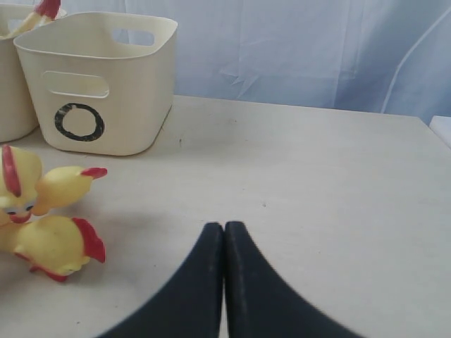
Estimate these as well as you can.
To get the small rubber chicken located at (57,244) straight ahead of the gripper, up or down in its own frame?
Shift down.
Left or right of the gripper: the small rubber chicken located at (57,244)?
The small rubber chicken located at (57,244)? left.
